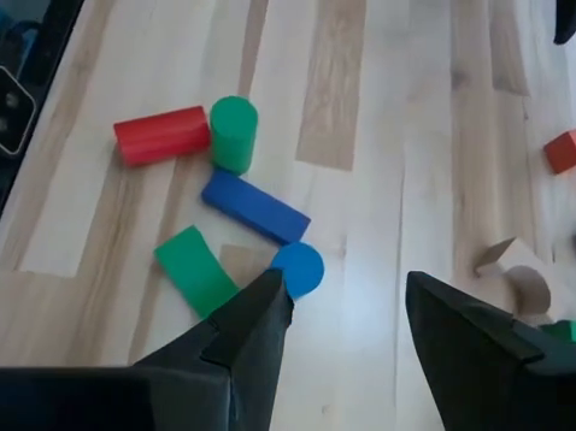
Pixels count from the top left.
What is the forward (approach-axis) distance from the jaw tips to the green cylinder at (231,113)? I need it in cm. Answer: 15.2 cm
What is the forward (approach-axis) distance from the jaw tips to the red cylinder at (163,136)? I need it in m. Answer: 0.168 m
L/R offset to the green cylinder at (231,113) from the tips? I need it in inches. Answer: 2.4 in left
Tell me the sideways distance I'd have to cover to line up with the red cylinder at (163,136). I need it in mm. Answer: 111 mm left
